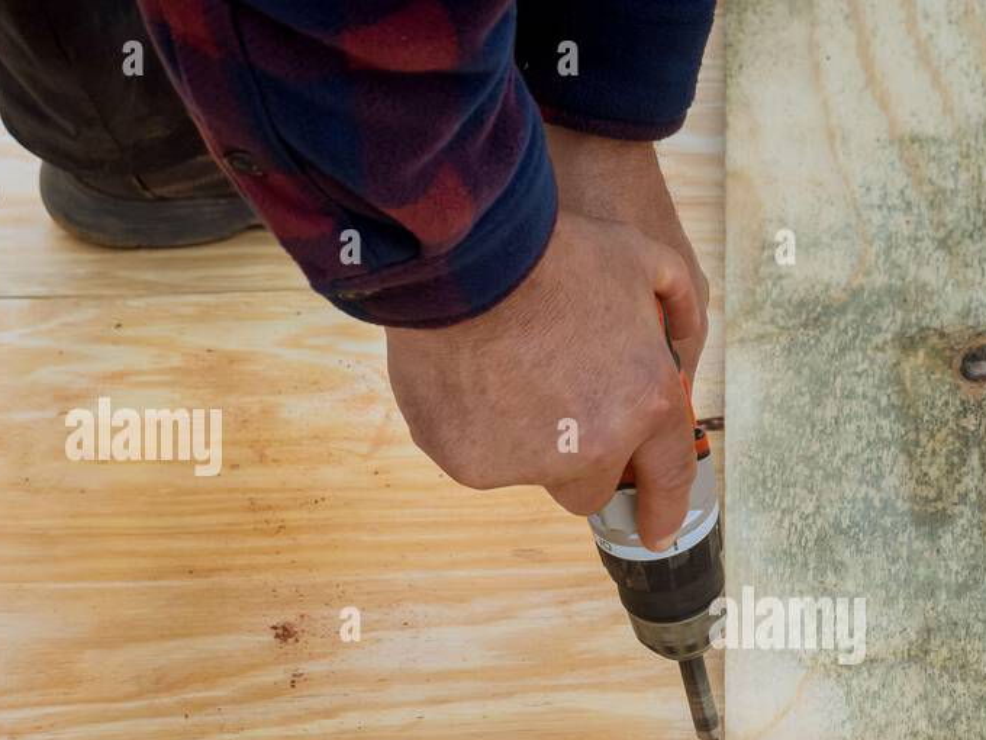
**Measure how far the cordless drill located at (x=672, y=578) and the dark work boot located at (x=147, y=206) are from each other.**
About 43.7 centimeters

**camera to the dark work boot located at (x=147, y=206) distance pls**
About 113.2 centimeters

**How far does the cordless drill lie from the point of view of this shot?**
About 86.8 centimeters

